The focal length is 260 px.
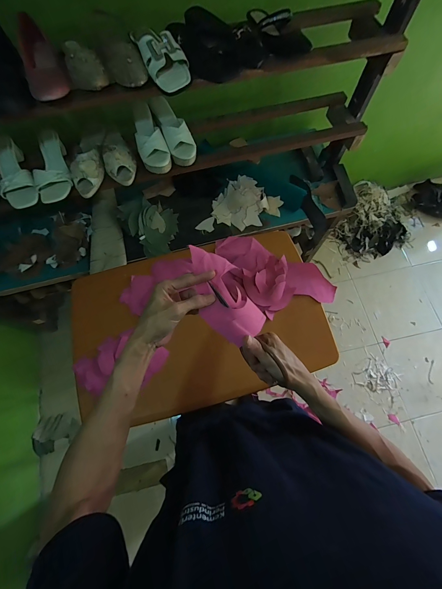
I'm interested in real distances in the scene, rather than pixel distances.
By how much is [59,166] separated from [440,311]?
1.893 metres

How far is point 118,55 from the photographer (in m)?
0.533

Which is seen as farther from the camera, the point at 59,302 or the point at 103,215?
the point at 59,302

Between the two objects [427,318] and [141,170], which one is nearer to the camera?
[141,170]

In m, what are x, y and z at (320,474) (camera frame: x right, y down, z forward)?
(0.103, 0.186, 0.273)

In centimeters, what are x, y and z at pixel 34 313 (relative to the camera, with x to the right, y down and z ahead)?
(-86.2, 8.6, 122.0)

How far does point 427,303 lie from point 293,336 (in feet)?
3.933

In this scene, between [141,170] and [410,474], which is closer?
[410,474]

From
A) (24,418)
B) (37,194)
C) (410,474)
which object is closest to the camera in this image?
(410,474)

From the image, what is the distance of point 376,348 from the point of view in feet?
4.707

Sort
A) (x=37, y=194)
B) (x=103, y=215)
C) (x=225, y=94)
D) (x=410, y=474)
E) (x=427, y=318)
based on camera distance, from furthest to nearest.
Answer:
1. (x=427, y=318)
2. (x=103, y=215)
3. (x=225, y=94)
4. (x=37, y=194)
5. (x=410, y=474)

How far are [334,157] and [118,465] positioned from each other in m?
1.193

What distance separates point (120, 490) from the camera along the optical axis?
1.196 meters

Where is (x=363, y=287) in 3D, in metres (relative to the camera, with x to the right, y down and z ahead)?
(0.833, -0.043, 1.544)

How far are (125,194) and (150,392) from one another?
0.754 metres

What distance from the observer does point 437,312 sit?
1476 millimetres

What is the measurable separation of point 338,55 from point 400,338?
1.335m

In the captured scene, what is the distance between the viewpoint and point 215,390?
0.689 meters

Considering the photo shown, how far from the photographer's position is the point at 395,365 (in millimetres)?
1408

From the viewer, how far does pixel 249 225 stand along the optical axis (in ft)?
3.312

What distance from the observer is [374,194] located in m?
1.614

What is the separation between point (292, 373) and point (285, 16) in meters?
0.797

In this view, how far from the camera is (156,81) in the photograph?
578 mm
